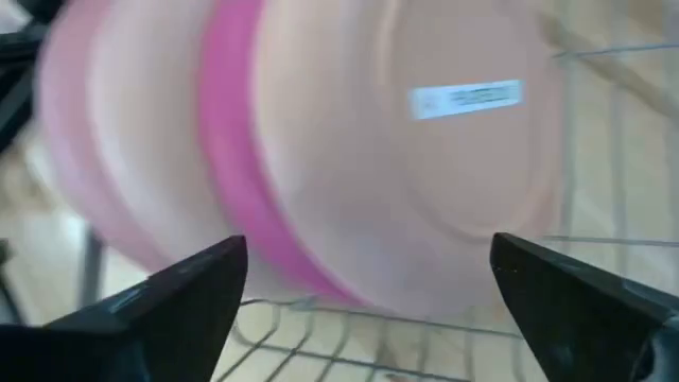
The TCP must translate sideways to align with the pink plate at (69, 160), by 12.8 cm left.
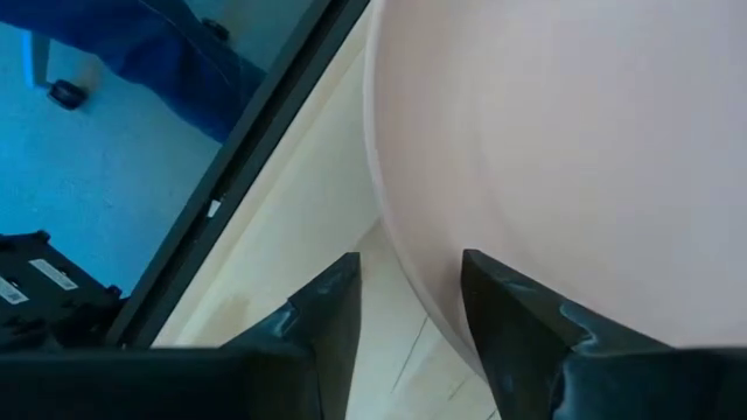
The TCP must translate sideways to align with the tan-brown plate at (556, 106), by 4.9 cm right.
